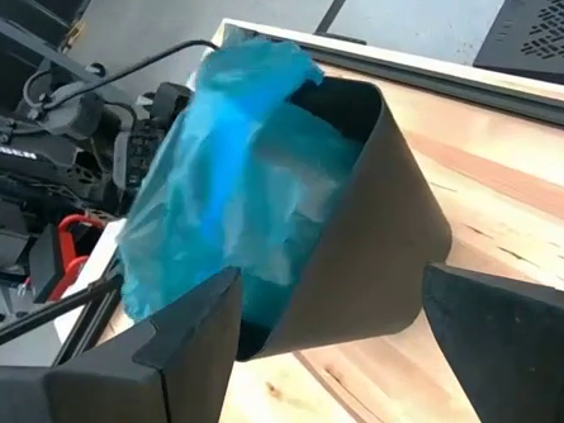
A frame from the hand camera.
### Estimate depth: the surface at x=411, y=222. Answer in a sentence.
In this image, the depth of the surface at x=411, y=222 is roughly 31.9 centimetres.

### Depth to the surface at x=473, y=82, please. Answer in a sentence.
The depth of the surface at x=473, y=82 is 44.9 centimetres.

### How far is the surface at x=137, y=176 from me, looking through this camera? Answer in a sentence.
The camera sees the surface at x=137, y=176 at a depth of 42.0 centimetres.

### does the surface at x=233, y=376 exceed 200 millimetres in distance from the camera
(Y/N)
Y.

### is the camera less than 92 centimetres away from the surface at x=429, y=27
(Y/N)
N.

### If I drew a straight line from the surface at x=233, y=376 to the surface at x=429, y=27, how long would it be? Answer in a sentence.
The direct distance between the surface at x=233, y=376 and the surface at x=429, y=27 works out to 143.5 centimetres.

